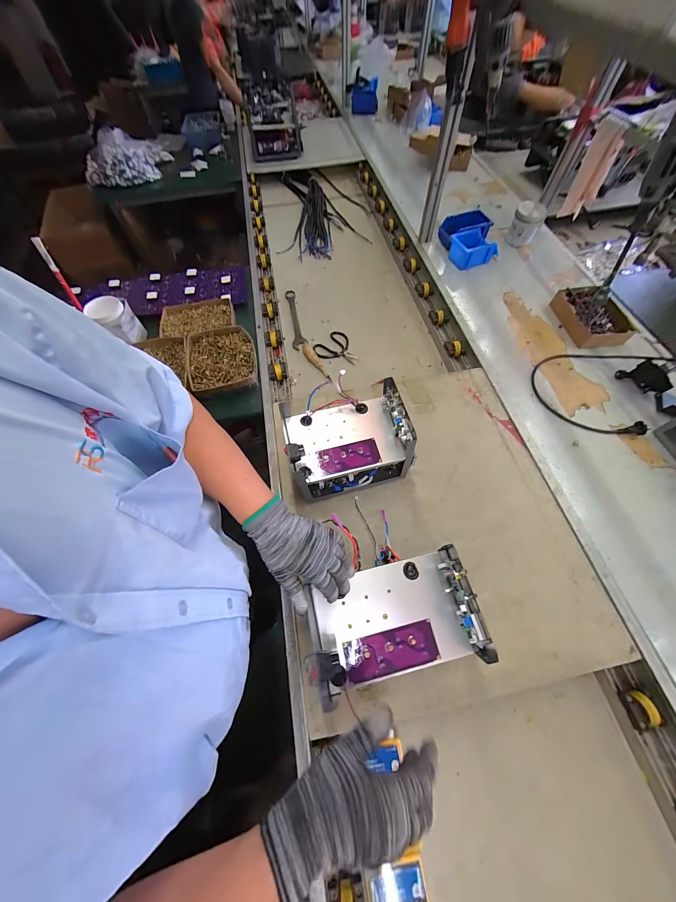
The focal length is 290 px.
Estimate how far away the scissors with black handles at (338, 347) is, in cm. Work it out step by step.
Edge pixels: (313, 346), (356, 359)
Physical size ~ 15.2 cm
Size in pixels = sqrt((356 - 313)**2 + (359 - 346)**2) = 45 px
Distance from the camera = focal length * physical size / size in pixels = 290 * 15.2 / 45 = 98.0 cm
